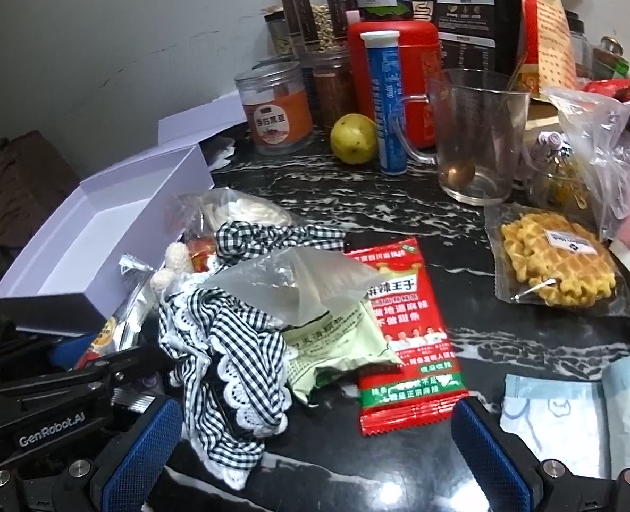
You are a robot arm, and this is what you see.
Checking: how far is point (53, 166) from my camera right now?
Somewhere near 0.723 m.
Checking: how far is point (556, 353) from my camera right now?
Somewhere near 0.153 m.
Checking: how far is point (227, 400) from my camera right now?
Somewhere near 0.132 m.
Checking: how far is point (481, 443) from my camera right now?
Somewhere near 0.077 m.
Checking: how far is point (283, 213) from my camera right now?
Somewhere near 0.267 m.
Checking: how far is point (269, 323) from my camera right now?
Somewhere near 0.162 m.
